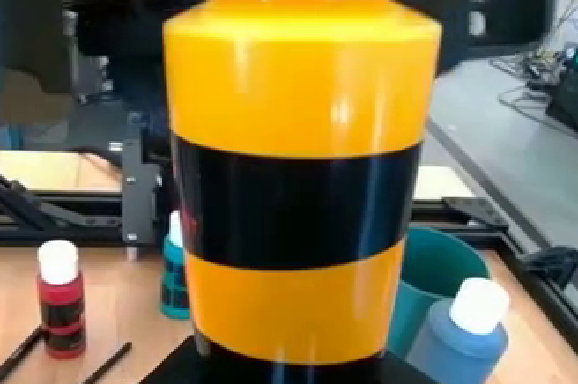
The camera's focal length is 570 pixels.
In terms of the image's left and right, which way does the white cap near (481, 302) go to reach the red bottle near (59, 258)? Answer: Left
Tell me whether the red bottle near (59, 258) is left or right of the yellow bottle near (300, 57) in the image. Answer: Left
Is the white cap near (481, 302) narrow enough to fit in the gripper, which opens to 6 cm? (yes/no) Answer: Yes
Vertically in the frame, which direction is the yellow bottle near (300, 57) from the red bottle near (59, 258): down or up? Answer: Up
Down or up in the picture: which way must the yellow bottle near (300, 57) go to end up at the white cap near (481, 302)? Answer: Down
When the yellow bottle near (300, 57) is moved over to the white cap near (481, 302), does it end up farther from the camera or closer to it? Answer: Farther
